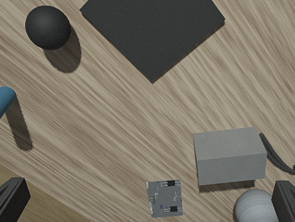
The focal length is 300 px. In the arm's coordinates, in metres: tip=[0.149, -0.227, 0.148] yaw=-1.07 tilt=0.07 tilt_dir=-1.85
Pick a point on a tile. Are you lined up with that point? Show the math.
Tile: pixel (153, 10)
Going straight down, the gripper lands at: (155, 20)
Error right in the picture ≈ -0.003 m
Error up in the picture ≈ 0.010 m
Picture right, in the arm's axes = (cos(yaw), sin(yaw)) = (cos(-1.07), sin(-1.07)) = (0.480, -0.877)
Picture up, in the arm's axes = (-sin(yaw), cos(yaw)) = (0.877, 0.480)
Move = error right * picture right + error up * picture up = -0.003 * (0.480, -0.877) + 0.010 * (0.877, 0.480) = (0.007, 0.007) m
Target = tip + move = (0.149, -0.227) + (0.007, 0.007) = (0.156, -0.220) m
Distance to move = sqrt(0.007^2 + 0.007^2) = 0.010 m
Lined up (within 0.02 m)? 0.010 < 0.02, so yes
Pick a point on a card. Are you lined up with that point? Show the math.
Card: pixel (164, 198)
Going straight down, the gripper lands at: (155, 20)
Error right in the picture ≈ 0.008 m
Error up in the picture ≈ -0.284 m
Picture right, in the arm's axes = (cos(yaw), sin(yaw)) = (cos(-1.07), sin(-1.07)) = (0.480, -0.877)
Picture up, in the arm's axes = (-sin(yaw), cos(yaw)) = (0.877, 0.480)
Move = error right * picture right + error up * picture up = 0.008 * (0.480, -0.877) + (-0.284) * (0.877, 0.480) = (-0.245, -0.143) m
Target = tip + move = (0.149, -0.227) + (-0.245, -0.143) = (-0.096, -0.370) m
Distance to move = sqrt((-0.245)^2 + (-0.143)^2) = 0.284 m
Lined up (within 0.02 m)? 0.284 >= 0.02, so no
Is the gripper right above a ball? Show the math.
Ball: pixel (48, 27)
Going straight down, the gripper lands at: (155, 20)
Error right in the picture ≈ -0.101 m
Error up in the picture ≈ 0.003 m
Picture right, in the arm's axes = (cos(yaw), sin(yaw)) = (cos(-1.07), sin(-1.07)) = (0.480, -0.877)
Picture up, in the arm's axes = (-sin(yaw), cos(yaw)) = (0.877, 0.480)
Move = error right * picture right + error up * picture up = -0.101 * (0.480, -0.877) + 0.003 * (0.877, 0.480) = (-0.046, 0.090) m
Target = tip + move = (0.149, -0.227) + (-0.046, 0.090) = (0.103, -0.137) m
Distance to move = sqrt((-0.046)^2 + 0.090^2) = 0.101 m
Lined up (within 0.02 m)? 0.101 >= 0.02, so no
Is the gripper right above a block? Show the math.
Block: pixel (229, 156)
Going straight down, the gripper lands at: (155, 20)
Error right in the picture ≈ 0.087 m
Error up in the picture ≈ -0.150 m
Picture right, in the arm's axes = (cos(yaw), sin(yaw)) = (cos(-1.07), sin(-1.07)) = (0.480, -0.877)
Picture up, in the arm's axes = (-sin(yaw), cos(yaw)) = (0.877, 0.480)
Move = error right * picture right + error up * picture up = 0.087 * (0.480, -0.877) + (-0.150) * (0.877, 0.480) = (-0.090, -0.148) m
Target = tip + move = (0.149, -0.227) + (-0.090, -0.148) = (0.059, -0.375) m
Distance to move = sqrt((-0.090)^2 + (-0.148)^2) = 0.173 m
Lined up (within 0.02 m)? 0.173 >= 0.02, so no
